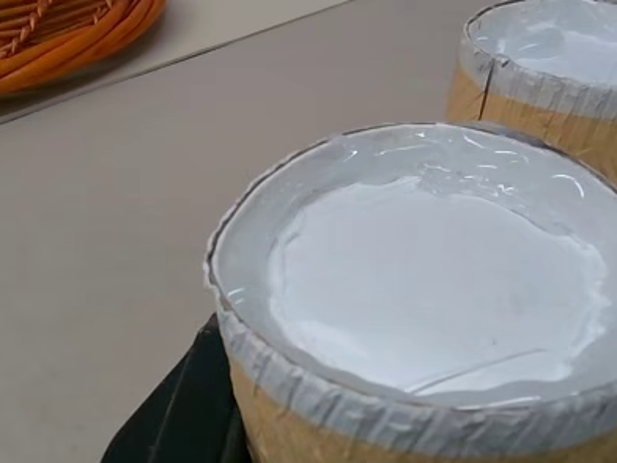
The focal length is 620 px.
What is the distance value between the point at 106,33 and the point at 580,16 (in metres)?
0.224

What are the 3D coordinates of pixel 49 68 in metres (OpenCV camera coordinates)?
(-0.107, -0.068, 0.272)

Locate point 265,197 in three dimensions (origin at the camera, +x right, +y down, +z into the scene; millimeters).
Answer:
(-5, -4, 75)

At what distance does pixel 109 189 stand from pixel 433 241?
17.9 centimetres

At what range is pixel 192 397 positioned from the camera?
0.070 meters

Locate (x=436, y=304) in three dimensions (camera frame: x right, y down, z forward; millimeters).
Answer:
(13, 7, 63)

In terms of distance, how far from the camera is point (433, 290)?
64mm

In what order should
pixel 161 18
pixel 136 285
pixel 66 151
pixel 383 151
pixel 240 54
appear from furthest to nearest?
pixel 161 18 > pixel 240 54 > pixel 66 151 > pixel 136 285 > pixel 383 151

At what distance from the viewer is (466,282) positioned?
0.065 m

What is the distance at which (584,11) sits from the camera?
0.138m

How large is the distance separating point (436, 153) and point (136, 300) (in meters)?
0.125

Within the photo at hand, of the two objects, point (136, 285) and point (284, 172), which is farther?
point (136, 285)

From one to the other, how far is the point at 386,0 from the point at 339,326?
1.253 ft

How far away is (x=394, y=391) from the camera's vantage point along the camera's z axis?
5.4 cm

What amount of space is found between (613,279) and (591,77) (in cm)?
6.4

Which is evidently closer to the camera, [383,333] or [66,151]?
[383,333]

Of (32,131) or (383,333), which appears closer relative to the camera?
(383,333)

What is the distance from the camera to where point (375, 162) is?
0.260 feet

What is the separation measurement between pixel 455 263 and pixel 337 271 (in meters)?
0.013

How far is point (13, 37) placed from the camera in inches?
10.59

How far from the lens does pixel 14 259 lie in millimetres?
197

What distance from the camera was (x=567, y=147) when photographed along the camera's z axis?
0.363 feet

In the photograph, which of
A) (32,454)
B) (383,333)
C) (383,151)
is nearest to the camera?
(383,333)
